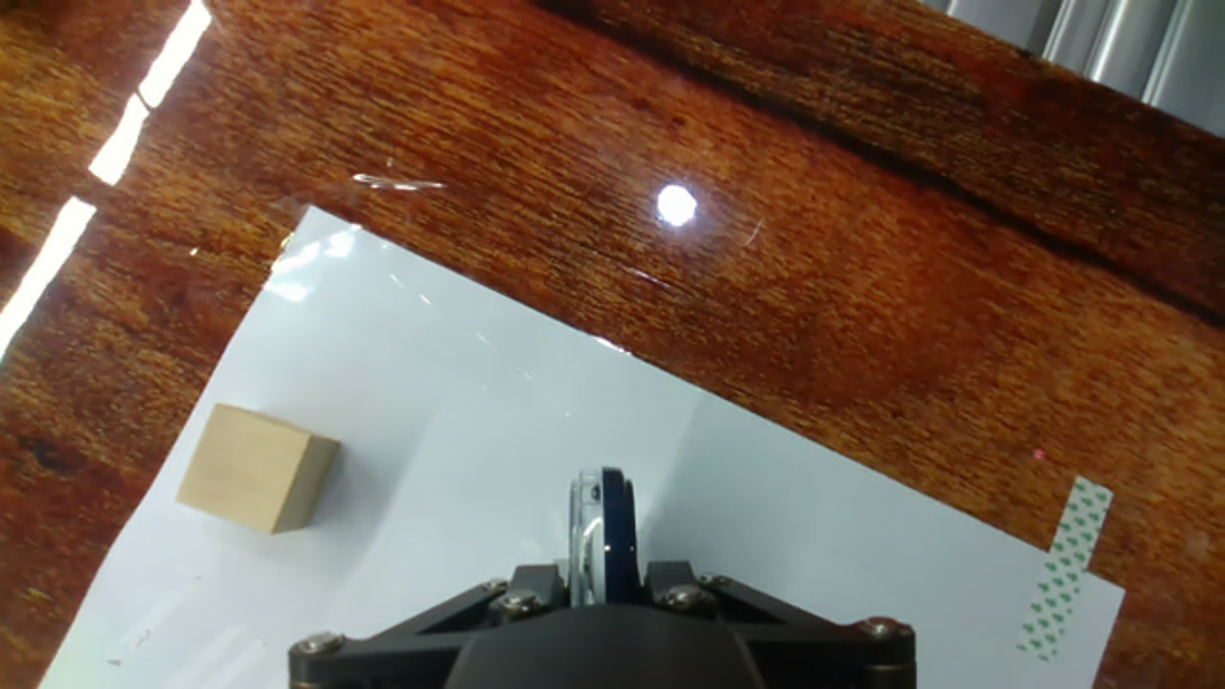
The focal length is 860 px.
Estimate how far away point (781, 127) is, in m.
0.31
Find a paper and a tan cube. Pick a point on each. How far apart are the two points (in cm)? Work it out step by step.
Paper: pixel (473, 400), depth ≈ 28.6 cm
Tan cube: pixel (261, 462), depth ≈ 25.2 cm
Offset in the image plane ≈ 5.8 cm
Depth offset = 28.6 - 25.2 = 3.4 cm
Straight-line distance = √(offset in the image plane² + depth offset²) = √(5.8² + 3.4²) = 6.7 cm
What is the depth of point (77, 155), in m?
0.30
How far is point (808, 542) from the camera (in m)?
0.28
